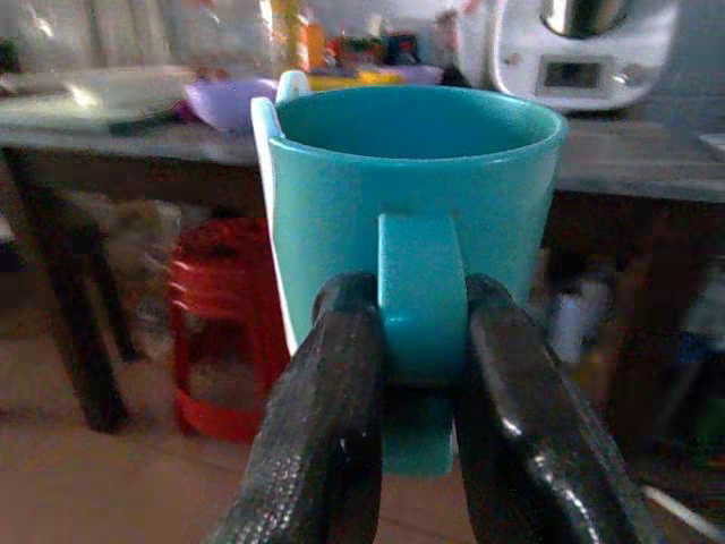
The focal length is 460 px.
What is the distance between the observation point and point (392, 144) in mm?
173

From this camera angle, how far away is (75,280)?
91.7cm

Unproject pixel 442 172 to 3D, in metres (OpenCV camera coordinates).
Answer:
(0.015, -0.018, 0.088)

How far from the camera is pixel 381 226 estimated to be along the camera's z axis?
8.8 centimetres

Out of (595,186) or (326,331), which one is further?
(595,186)

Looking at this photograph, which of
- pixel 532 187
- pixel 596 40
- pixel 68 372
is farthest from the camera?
pixel 68 372

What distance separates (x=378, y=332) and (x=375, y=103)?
11.4cm

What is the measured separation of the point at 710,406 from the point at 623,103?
59.6cm

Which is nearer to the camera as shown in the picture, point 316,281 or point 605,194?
point 316,281

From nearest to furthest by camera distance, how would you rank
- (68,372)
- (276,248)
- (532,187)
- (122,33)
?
(532,187) < (276,248) < (68,372) < (122,33)

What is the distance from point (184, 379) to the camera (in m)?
0.985

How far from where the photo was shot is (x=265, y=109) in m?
0.117

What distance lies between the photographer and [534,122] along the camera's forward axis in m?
0.146

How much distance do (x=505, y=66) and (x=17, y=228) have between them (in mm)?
923

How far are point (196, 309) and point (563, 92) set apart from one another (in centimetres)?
76.9

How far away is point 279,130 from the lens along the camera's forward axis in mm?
109

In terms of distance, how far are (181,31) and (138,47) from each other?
149 millimetres

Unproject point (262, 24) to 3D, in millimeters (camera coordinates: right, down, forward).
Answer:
(-240, -577, 1098)

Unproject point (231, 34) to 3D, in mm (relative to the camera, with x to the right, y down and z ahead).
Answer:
(-325, -572, 1137)

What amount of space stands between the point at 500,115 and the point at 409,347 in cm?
11.2

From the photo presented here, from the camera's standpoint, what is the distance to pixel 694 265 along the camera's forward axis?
0.491 m

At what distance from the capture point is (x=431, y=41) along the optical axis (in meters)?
1.035
